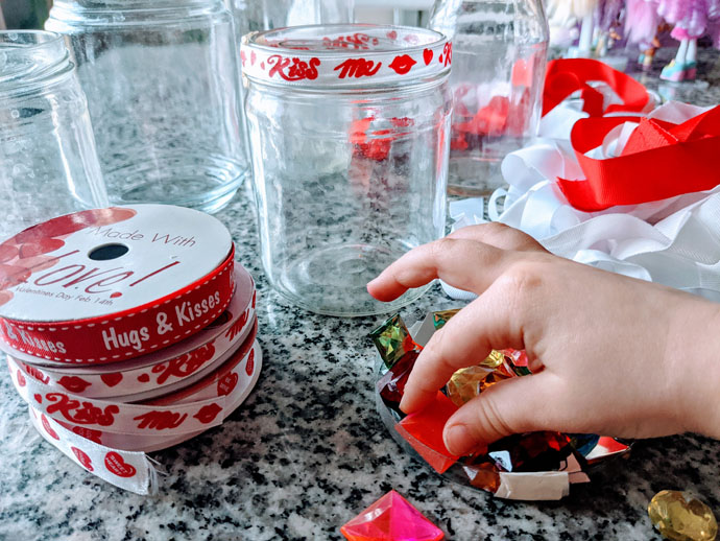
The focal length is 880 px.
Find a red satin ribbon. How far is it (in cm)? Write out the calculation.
Position in the image: (592, 98)
Opposite edges: (545, 78), (649, 96)
Apparent size = √((649 − 545)² + (96 − 78)²) = 106 px
True size ≈ 5.6 cm
Depth = focal length × true size / apparent size = 880 × 5.6 / 106 = 46.5 cm
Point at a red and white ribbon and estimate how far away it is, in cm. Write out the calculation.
Position in the image: (157, 362)
Opposite edges: (25, 377), (250, 325)
Apparent size = √((250 − 25)² + (377 − 325)²) = 231 px
True size ≈ 7.0 cm
Depth = focal length × true size / apparent size = 880 × 7.0 / 231 = 26.7 cm
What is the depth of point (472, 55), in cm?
43.6
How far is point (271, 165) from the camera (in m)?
0.359
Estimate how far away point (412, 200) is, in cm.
38.6
